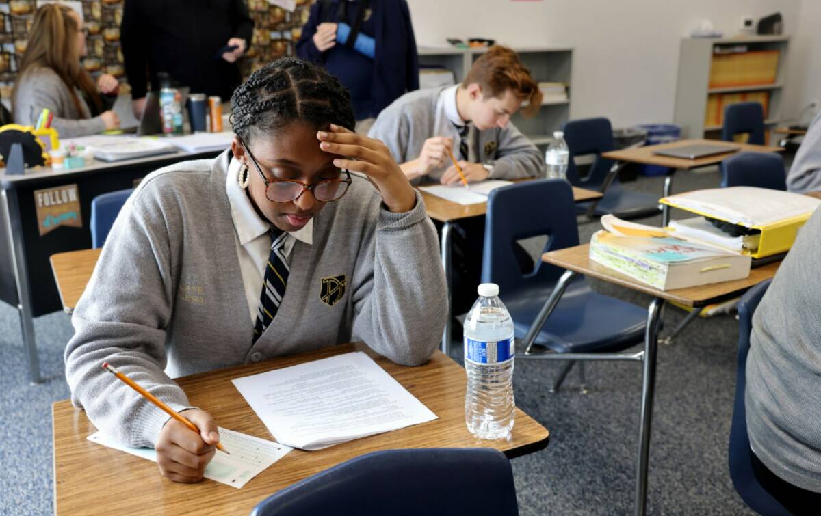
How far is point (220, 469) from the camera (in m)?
1.067
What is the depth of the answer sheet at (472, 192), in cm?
281.2
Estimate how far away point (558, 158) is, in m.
3.439
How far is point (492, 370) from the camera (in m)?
1.200
